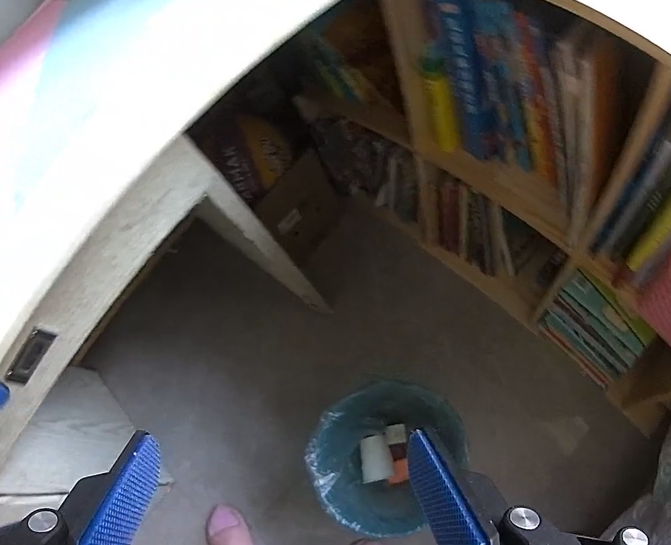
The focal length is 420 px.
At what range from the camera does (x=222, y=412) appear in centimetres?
90.1

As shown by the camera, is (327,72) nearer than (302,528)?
Yes

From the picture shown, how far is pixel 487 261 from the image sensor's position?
835 millimetres

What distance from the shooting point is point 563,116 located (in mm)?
361

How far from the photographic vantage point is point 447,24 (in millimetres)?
399

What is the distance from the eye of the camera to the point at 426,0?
0.386 meters

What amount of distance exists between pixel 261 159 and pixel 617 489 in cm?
98.1

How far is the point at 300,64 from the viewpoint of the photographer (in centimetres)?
64.9

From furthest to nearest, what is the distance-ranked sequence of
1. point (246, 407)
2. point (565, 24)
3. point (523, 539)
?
point (246, 407)
point (565, 24)
point (523, 539)

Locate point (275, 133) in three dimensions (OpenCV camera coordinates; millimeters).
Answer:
(-103, -257, 736)

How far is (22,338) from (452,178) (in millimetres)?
654

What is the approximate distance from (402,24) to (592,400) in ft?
2.570

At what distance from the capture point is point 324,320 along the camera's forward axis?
3.066 ft

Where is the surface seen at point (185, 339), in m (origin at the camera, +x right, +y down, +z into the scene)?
(-0.373, 0.163, 0.989)

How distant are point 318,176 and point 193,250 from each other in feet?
1.454

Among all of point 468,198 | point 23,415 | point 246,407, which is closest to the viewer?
point 23,415

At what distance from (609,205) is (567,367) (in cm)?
52.4

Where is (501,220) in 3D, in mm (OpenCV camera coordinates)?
(301, -100, 714)

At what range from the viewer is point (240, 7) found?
0.899 feet

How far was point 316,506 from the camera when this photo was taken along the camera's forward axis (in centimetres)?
78.4

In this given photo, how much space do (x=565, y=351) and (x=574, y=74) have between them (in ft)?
1.998

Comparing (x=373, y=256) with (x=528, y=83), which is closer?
(x=528, y=83)

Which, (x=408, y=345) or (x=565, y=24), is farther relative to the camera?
(x=408, y=345)
